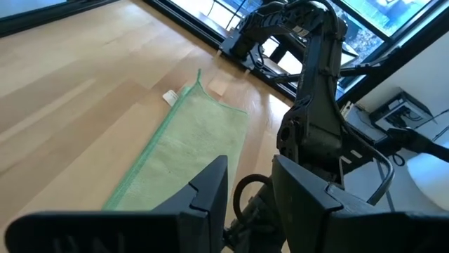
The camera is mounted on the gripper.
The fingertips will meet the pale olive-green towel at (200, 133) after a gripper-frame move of 2.6 in left, 4.7 in down and 13.9 in forward.
